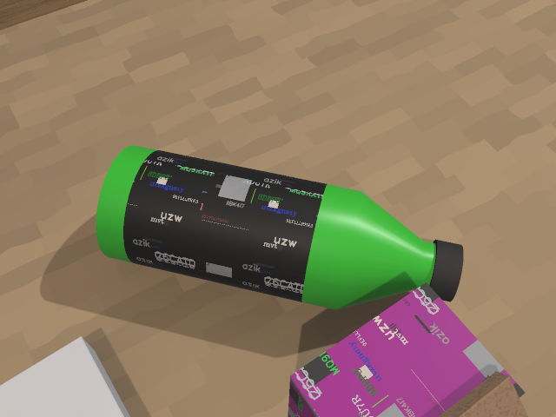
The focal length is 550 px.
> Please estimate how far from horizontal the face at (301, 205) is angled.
~2 deg
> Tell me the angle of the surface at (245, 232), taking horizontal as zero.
~33 deg
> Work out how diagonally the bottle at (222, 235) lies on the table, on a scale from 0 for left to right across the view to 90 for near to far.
~14 deg
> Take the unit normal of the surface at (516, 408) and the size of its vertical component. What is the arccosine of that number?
~37 deg
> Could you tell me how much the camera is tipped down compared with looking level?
~58 deg
